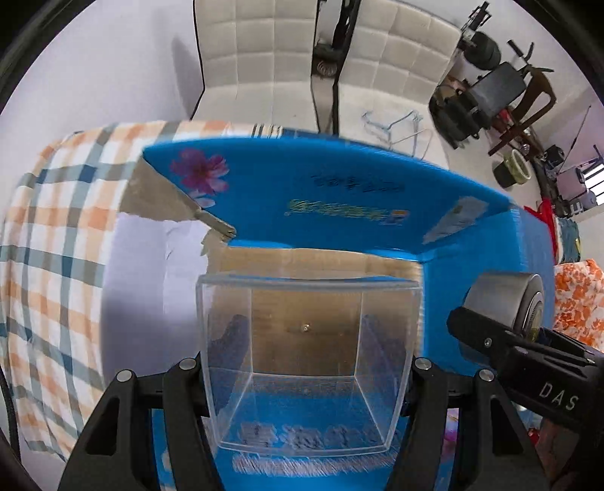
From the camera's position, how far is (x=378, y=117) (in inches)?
25.86

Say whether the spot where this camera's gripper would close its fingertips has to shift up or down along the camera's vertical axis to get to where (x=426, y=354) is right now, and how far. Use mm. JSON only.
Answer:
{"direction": "down", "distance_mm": 74}

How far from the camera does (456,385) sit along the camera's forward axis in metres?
0.063

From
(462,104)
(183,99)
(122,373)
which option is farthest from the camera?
(462,104)

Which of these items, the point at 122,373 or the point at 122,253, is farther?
the point at 122,253

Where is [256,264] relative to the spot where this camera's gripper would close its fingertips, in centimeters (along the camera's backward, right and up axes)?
(-9.3, -4.6, 2.7)

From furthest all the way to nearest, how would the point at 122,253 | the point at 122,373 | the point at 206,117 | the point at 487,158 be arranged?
the point at 487,158, the point at 206,117, the point at 122,253, the point at 122,373

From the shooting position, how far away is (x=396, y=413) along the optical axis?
64mm

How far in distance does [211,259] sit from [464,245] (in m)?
0.253

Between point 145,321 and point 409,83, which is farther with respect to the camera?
point 409,83

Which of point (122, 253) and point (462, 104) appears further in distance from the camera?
point (462, 104)

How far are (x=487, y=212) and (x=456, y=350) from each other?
0.141 metres

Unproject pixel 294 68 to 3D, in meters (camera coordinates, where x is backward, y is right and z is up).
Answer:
(-0.614, -0.031, 0.663)

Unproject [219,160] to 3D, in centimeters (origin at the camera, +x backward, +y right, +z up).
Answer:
(-14.1, -5.7, 6.6)

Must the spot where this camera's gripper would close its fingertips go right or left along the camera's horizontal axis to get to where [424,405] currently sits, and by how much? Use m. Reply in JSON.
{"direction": "right", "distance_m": 0.037}

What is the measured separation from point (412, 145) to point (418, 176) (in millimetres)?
650

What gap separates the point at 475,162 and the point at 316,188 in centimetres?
175.4

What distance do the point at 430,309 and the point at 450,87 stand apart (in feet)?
6.014

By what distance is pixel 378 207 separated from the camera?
0.589 feet

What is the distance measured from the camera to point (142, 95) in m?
0.483

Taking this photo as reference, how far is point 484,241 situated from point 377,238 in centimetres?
11.4

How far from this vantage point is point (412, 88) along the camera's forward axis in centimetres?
65.4

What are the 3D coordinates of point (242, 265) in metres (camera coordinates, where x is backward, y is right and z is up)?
(-0.221, -0.059, -0.008)

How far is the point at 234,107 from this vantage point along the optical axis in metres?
0.637

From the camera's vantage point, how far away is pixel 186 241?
0.185 meters

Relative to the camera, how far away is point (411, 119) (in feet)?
2.220

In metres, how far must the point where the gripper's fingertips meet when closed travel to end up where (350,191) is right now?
0.098
